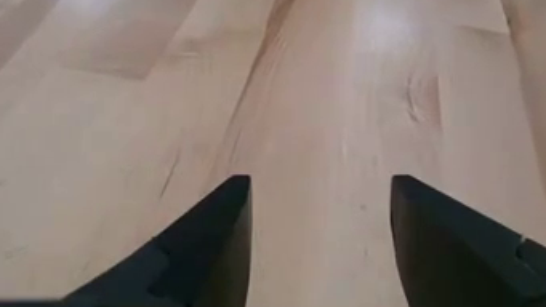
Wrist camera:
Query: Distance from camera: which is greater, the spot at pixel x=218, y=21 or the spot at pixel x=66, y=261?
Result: the spot at pixel x=218, y=21
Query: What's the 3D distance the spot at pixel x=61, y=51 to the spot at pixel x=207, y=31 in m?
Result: ~0.075 m
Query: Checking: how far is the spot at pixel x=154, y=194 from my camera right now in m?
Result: ~0.198 m
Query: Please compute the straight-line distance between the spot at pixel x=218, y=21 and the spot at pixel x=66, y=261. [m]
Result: ~0.161 m
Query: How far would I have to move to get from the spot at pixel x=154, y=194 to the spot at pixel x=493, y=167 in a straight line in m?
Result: ~0.141 m
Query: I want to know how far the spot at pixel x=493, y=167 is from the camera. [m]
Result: ~0.222 m
